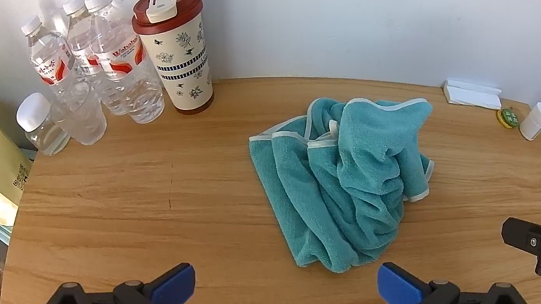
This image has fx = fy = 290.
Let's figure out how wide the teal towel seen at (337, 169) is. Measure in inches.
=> 6.8 inches
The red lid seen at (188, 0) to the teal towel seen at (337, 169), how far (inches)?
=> 9.3 inches
